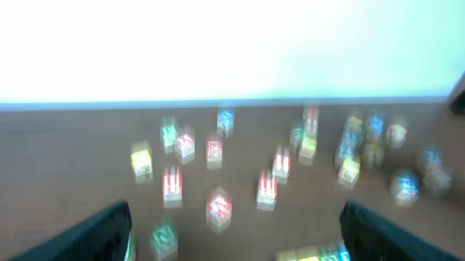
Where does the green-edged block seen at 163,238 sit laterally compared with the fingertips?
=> 4 inches to the left
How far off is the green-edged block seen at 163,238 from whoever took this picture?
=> roughly 12 inches
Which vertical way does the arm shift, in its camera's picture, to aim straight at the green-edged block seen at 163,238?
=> down
